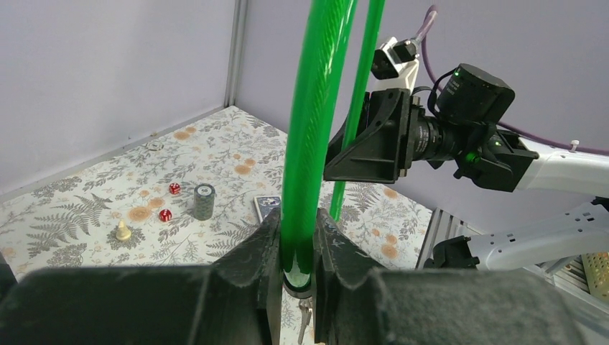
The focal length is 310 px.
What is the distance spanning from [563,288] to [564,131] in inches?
15.18

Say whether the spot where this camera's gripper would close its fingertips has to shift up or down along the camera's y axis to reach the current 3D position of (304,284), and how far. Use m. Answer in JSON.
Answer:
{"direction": "down", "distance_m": 0.022}

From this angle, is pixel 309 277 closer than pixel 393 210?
Yes

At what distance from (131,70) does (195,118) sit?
0.260 meters

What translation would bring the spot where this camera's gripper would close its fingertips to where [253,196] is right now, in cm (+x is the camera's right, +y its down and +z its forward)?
(-11.9, 3.0, 57.2)

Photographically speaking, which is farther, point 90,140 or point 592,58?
point 90,140

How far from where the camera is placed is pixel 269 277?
0.235 ft

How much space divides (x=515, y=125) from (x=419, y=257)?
366mm

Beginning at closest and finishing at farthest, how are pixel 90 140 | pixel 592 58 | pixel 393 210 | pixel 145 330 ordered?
pixel 145 330 < pixel 592 58 < pixel 90 140 < pixel 393 210

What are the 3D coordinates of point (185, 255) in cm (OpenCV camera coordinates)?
(-21.9, 14.5, 55.9)

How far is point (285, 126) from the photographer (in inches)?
38.95

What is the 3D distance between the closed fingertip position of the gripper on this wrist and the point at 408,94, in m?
0.227

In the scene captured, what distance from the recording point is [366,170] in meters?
0.325

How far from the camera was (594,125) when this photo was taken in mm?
617

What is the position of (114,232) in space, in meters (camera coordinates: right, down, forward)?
(-0.349, 0.103, 0.559)

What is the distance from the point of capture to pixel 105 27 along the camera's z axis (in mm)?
586

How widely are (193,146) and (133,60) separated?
0.784 feet

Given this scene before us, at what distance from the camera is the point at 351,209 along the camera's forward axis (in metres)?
0.773

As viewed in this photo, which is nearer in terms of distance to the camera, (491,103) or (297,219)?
(297,219)

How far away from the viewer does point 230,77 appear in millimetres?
986

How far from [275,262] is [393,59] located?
1.022 feet

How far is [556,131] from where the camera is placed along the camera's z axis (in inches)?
25.71

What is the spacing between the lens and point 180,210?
0.636 m

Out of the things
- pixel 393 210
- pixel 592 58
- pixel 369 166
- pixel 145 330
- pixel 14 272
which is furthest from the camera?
pixel 393 210

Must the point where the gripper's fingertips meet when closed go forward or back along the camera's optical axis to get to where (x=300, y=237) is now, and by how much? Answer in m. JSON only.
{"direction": "back", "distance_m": 0.048}

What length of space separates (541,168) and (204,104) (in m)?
0.863

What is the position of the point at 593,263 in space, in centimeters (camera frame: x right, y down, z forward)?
(73.9, 22.5, 78.6)
